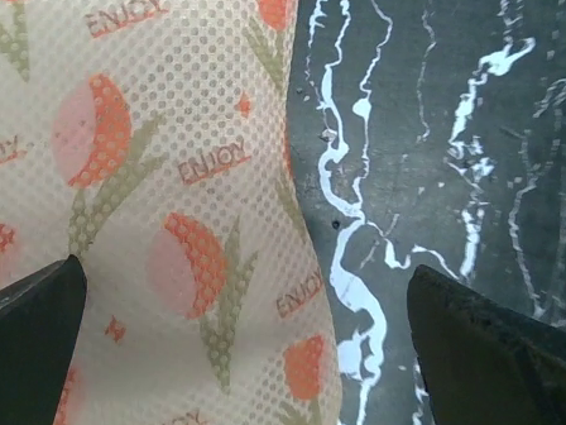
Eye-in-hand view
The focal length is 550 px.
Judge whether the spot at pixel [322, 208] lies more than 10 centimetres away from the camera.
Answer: yes
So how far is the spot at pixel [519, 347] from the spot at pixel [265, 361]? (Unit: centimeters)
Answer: I get 8.9 centimetres.
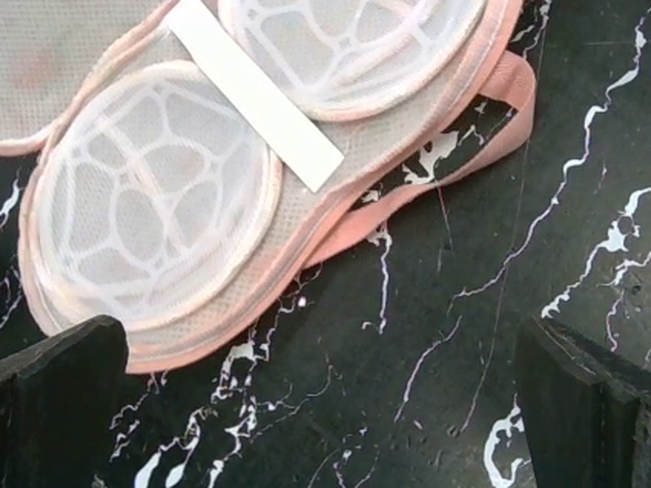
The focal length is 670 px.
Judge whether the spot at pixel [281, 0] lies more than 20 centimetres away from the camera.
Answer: yes
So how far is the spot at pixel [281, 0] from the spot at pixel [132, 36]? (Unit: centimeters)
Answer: I get 9.3 centimetres.
